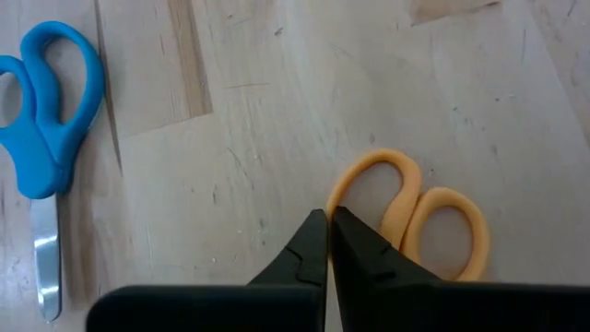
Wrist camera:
I want to know how far pixel (23,68) is from the camera. [millimeters]
122 millimeters
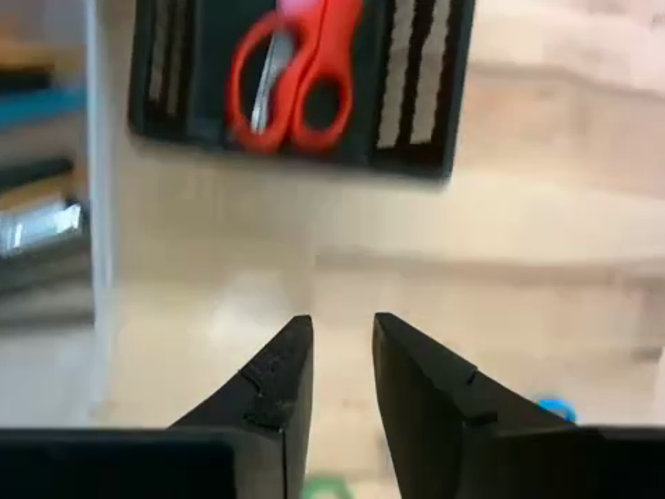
I want to know how far pixel (464,334) is from the camera. [millimeters]
240 millimeters
